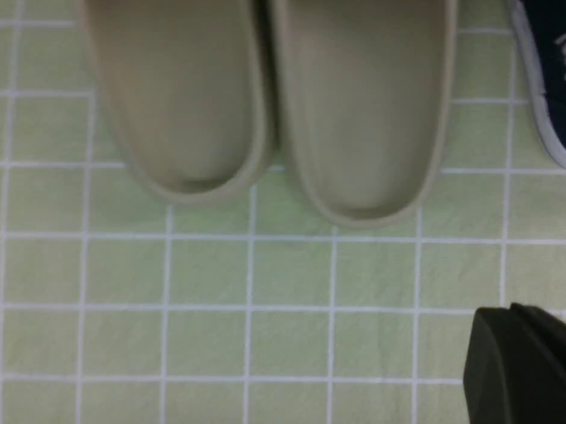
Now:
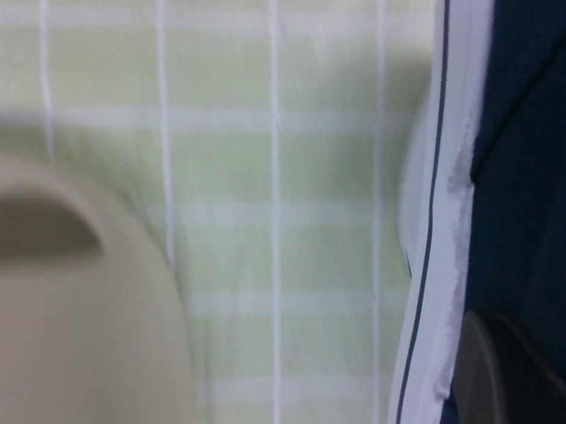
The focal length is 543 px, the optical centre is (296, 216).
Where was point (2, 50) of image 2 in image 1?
out of view
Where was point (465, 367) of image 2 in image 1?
on the gripper
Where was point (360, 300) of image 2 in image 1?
out of view
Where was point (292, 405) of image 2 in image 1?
out of view
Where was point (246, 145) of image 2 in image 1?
out of view
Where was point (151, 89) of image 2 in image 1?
out of view
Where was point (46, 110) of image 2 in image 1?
out of view
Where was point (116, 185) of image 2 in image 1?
out of view
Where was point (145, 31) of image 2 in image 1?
out of view
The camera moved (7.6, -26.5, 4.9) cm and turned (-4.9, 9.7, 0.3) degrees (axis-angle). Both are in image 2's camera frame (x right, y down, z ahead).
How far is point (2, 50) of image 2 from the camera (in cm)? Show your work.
Match in image 1: out of view, so can't triangulate
Depth by eye ≈ 22.7 cm
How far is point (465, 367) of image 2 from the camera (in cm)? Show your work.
Match in image 1: it moves with the camera, so can't triangulate
Depth by eye ≈ 11.2 cm
